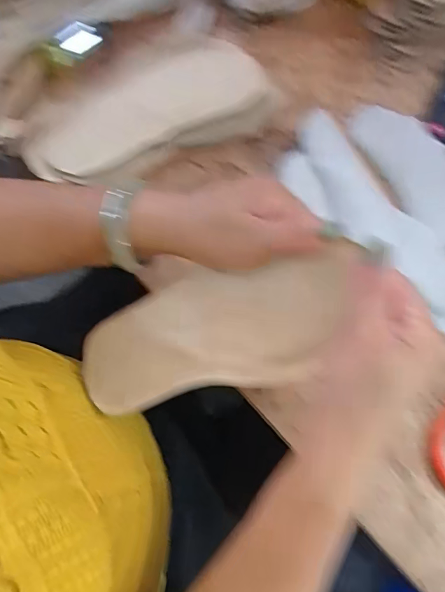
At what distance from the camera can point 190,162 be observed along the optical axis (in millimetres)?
469

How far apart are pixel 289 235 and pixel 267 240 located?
1.5 cm

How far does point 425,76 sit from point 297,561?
56.8 centimetres

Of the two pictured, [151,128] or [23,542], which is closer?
[23,542]

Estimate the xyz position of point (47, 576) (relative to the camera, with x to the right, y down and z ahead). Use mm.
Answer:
(-83, 133, 190)

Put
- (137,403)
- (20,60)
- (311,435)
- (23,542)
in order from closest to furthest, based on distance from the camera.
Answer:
(23,542), (311,435), (137,403), (20,60)

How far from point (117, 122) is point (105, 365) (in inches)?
10.45

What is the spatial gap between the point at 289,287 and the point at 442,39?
0.438m

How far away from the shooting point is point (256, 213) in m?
0.279

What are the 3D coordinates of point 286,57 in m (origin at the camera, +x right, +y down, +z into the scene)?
(0.077, -0.288, 0.541)

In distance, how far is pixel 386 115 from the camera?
50.6 cm

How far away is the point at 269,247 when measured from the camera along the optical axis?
0.928 feet

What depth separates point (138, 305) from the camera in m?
0.337

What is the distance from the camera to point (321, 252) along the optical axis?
270 millimetres

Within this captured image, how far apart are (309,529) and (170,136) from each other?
0.377 metres

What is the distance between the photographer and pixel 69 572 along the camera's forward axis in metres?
0.200

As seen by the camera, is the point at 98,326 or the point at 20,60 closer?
the point at 98,326

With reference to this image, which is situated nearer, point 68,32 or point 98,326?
point 98,326

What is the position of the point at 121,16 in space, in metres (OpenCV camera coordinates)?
(-0.119, -0.328, 0.530)

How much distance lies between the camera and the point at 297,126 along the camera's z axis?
49.3 cm

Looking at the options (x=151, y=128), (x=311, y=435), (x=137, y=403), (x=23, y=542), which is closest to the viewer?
(x=23, y=542)

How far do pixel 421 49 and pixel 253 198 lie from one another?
406 mm

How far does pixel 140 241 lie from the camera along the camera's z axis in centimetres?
32.5
